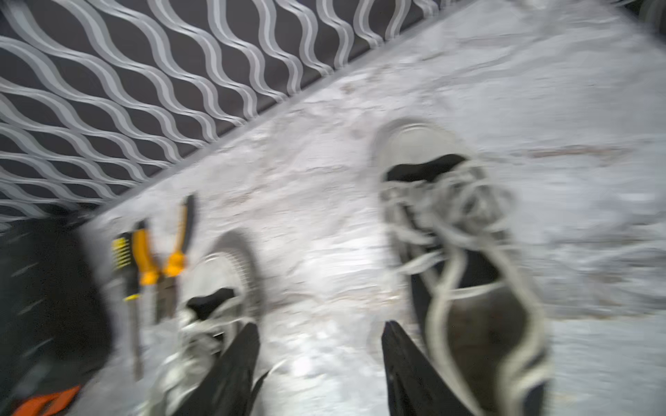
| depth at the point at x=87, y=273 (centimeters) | 38.5 |
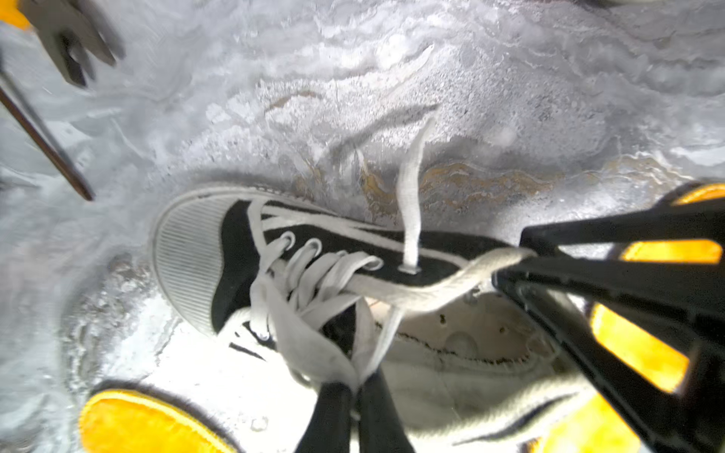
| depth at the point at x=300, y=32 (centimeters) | 15.8 |
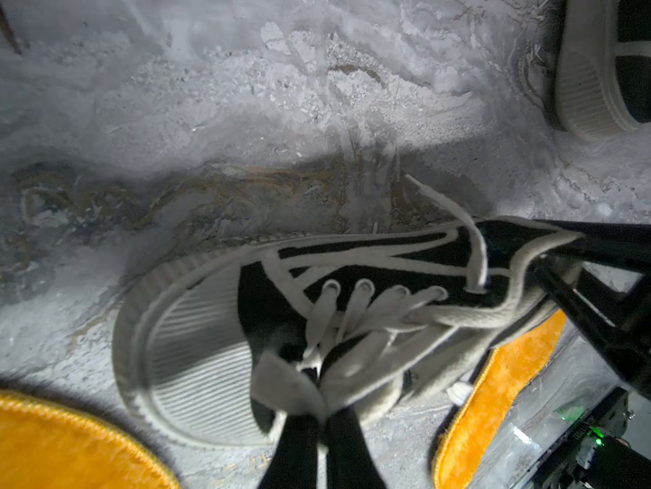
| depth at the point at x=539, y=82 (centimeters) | 21.4 |
